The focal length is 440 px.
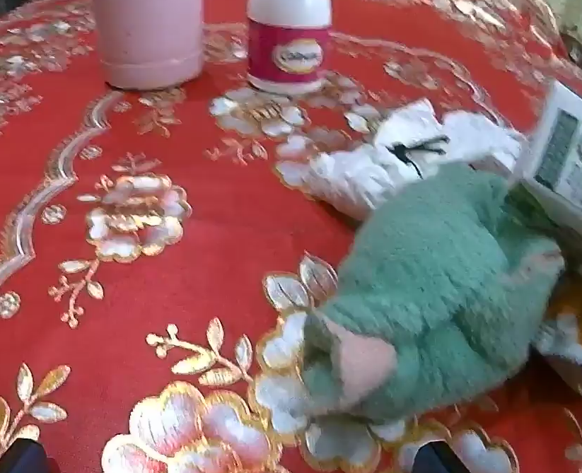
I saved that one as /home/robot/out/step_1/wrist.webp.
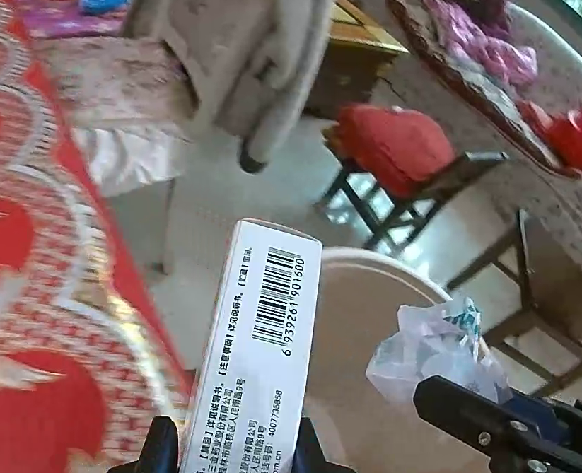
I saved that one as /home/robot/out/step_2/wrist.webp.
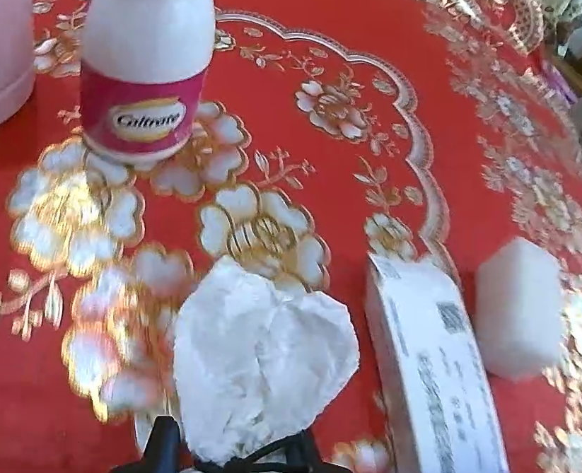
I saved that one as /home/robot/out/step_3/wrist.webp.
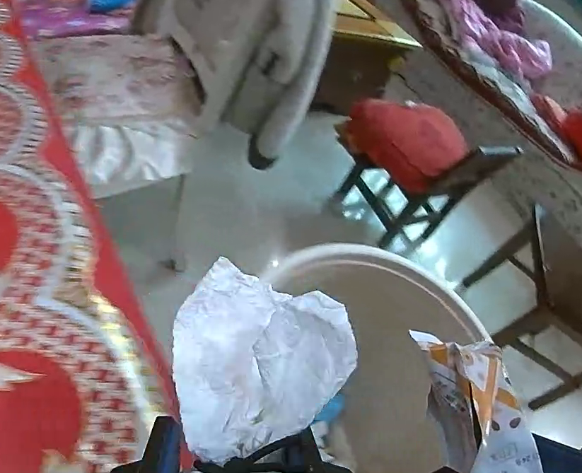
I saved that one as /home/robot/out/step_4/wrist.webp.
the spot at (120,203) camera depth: 114.6 cm.
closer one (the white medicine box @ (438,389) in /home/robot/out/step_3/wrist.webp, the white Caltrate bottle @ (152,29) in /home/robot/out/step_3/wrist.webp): The white Caltrate bottle.
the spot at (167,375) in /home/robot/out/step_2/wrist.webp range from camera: 19.6 cm.
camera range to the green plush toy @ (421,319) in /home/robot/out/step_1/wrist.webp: 8.0 cm.
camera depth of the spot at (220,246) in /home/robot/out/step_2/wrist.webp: 120.9 cm.
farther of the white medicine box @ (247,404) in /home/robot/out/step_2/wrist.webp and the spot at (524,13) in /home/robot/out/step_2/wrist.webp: The spot at (524,13) in /home/robot/out/step_2/wrist.webp.
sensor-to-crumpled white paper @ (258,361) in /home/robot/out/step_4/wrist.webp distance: 11.4 cm.
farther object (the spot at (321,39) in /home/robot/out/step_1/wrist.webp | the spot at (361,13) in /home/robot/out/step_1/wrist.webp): The spot at (361,13) in /home/robot/out/step_1/wrist.webp.
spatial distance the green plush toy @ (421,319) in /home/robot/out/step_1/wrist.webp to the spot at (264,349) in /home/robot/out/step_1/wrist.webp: 5.1 cm.
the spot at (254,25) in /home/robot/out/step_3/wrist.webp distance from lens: 26.7 cm.
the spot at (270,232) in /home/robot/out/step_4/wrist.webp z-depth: 128.2 cm.
